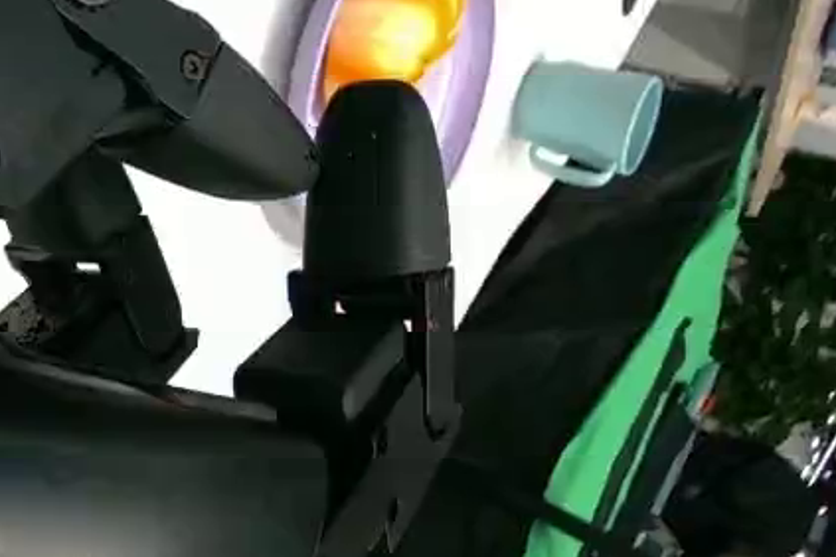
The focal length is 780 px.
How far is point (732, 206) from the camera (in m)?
1.105
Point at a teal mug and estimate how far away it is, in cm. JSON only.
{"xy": [589, 121], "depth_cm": 59.4}
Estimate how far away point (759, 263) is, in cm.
350.5
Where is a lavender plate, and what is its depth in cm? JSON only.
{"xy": [483, 30], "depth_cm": 47.5}
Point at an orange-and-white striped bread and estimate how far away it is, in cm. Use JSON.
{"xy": [400, 2], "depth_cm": 36.1}
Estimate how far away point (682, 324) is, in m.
1.121
